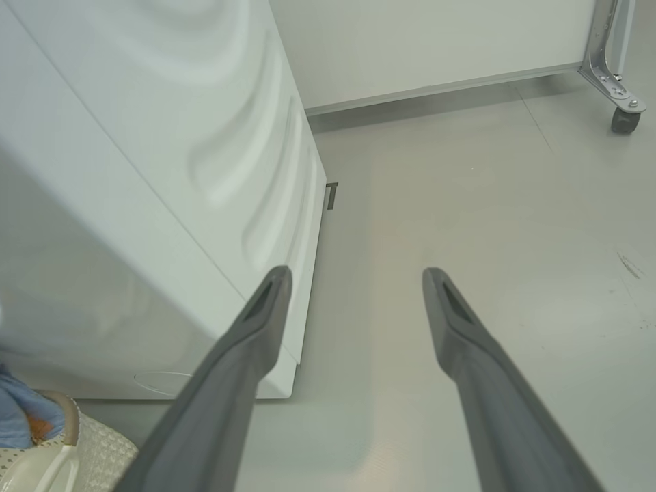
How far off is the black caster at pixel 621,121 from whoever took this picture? 57.5 cm, roughly.
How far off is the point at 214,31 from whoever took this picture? 31.4 cm, roughly.
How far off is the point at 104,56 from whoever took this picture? 19.5 cm, roughly.
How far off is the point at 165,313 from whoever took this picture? 24.9 cm, roughly.
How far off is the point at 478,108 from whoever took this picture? 75.1 cm, roughly.
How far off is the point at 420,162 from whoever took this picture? 67.7 cm, roughly.
